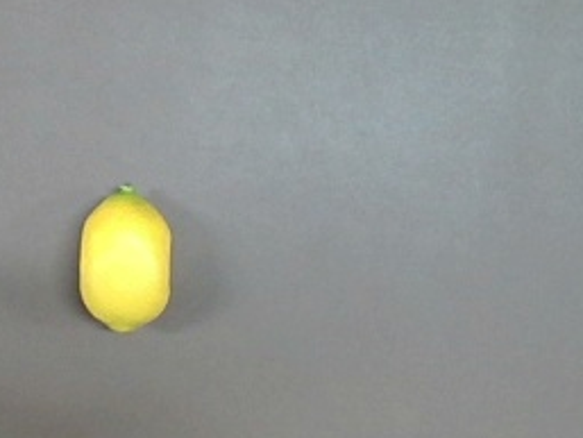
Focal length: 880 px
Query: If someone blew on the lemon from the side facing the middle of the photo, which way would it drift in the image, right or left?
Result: left
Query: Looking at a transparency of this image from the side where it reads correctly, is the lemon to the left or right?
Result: left
